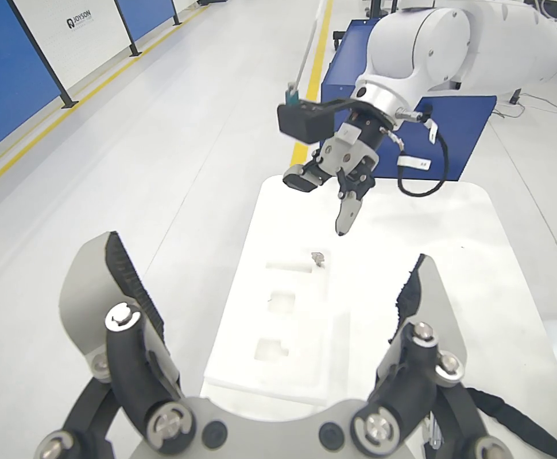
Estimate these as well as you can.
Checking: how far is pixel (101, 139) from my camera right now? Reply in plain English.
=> The depth is 2.30 m.
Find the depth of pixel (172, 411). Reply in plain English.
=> Around 0.06 m.
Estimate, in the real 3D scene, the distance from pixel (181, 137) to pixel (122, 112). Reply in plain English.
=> I'd say 0.92 m.
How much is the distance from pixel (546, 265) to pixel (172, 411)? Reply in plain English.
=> About 1.75 m, straight-line.
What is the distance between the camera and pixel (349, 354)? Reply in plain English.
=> Its depth is about 0.47 m.
